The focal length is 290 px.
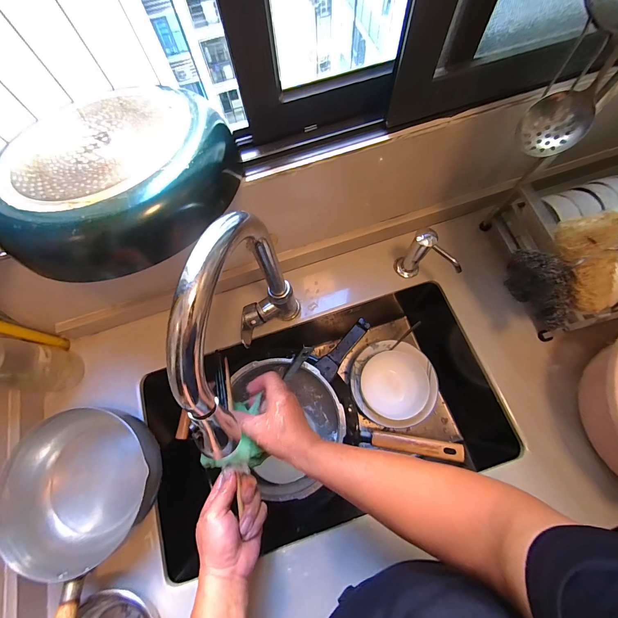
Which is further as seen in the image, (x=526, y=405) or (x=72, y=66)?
(x=526, y=405)

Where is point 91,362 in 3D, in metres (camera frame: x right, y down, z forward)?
(-0.442, 0.108, 0.600)

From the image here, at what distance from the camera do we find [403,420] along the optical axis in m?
0.681

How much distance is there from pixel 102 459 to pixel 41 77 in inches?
22.31

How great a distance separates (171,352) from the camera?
223mm

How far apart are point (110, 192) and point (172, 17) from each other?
28.8 cm

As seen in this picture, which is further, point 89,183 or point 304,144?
point 304,144

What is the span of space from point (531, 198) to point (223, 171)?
509mm

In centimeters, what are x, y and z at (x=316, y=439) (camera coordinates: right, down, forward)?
(1.0, 17.5, 39.5)

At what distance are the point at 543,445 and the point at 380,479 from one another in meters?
0.352

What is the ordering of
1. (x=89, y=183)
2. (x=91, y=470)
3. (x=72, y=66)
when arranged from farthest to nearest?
(x=91, y=470) > (x=72, y=66) > (x=89, y=183)

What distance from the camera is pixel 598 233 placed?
0.373 metres

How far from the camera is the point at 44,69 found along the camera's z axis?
0.381 metres

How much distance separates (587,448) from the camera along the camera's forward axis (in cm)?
49.3

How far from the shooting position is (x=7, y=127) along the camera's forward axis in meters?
0.419

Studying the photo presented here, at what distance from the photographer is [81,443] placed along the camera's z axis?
1.630ft

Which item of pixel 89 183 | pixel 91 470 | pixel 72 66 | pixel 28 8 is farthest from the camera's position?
pixel 91 470

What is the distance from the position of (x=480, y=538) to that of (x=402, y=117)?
487mm

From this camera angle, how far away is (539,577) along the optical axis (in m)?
0.215

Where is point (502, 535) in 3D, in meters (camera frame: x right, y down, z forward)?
(0.176, 0.206, 0.268)

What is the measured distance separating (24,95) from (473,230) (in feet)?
2.612

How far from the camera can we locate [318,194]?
0.779 metres

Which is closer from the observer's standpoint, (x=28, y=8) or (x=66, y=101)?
(x=28, y=8)
